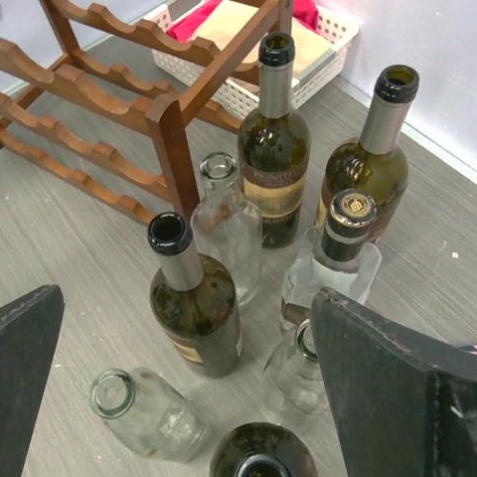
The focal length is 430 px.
State whether the gripper appears to the left or right of the rack seen at column 160, row 113 in the photo.
right

If the goal is to move the gripper toward the wine bottle seen at column 274, row 136, is the correct sideways direction left or right?
right

Should the robot shift its gripper right or left to close the space between the gripper and the labelled bottle seen at column 338, row 258?
right

gripper goes 7 inches forward, fingertips past the labelled bottle seen at column 338, row 258? Reply YES or NO.
YES

Up or down in the image: which way must the rack seen at column 160, row 113 move to reach the labelled bottle seen at column 338, row 258?
down

With respect to the labelled bottle seen at column 338, row 258, does the wine bottle seen at column 274, row 136 appear down or up in the frame?
up

